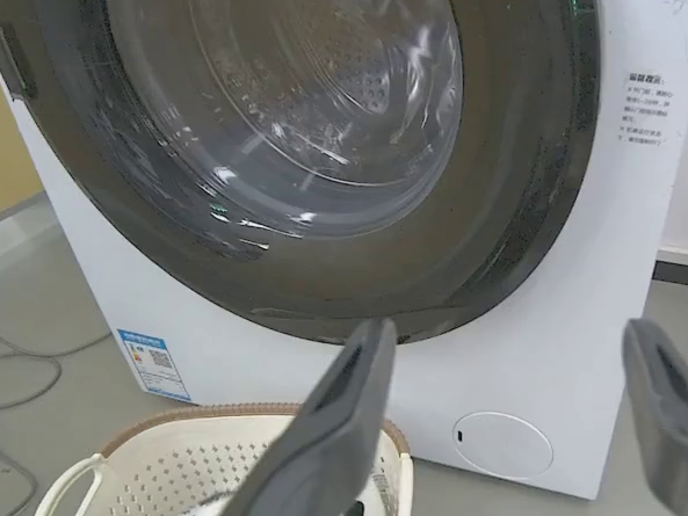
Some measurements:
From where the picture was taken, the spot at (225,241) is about 0.570 m away.
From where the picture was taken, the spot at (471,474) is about 0.670 m away.
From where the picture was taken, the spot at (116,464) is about 0.601 m away.
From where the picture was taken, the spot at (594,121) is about 0.329 m away.
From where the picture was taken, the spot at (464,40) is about 0.370 m away.
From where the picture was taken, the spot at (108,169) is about 0.581 m away.
